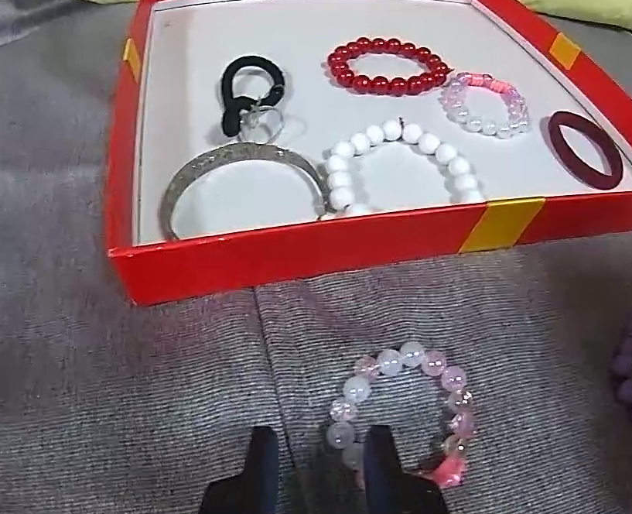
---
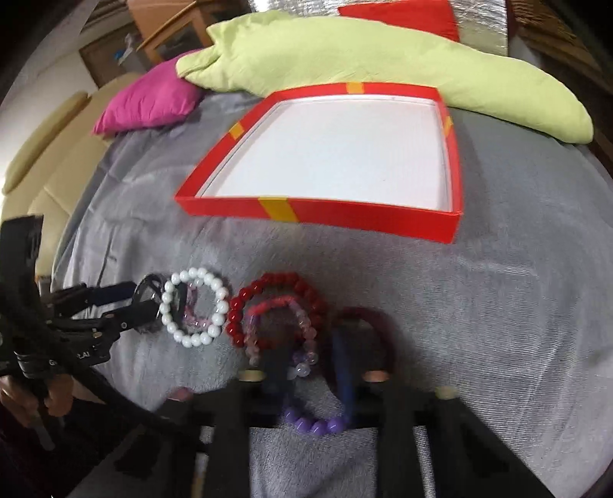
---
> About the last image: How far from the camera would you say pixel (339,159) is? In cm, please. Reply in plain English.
21.0cm, roughly.
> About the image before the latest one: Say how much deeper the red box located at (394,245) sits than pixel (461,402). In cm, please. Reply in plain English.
2.2cm, approximately.
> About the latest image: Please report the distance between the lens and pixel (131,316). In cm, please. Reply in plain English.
Estimated at 14.4cm.
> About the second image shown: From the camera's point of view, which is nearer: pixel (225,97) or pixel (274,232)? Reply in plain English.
Pixel (274,232), by the look of it.
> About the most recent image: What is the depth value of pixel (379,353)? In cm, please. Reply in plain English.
Its depth is about 12.5cm.
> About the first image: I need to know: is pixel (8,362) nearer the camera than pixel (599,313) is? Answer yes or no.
yes
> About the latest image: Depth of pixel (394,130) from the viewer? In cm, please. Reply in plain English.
Pixel (394,130) sits about 22.1cm away.
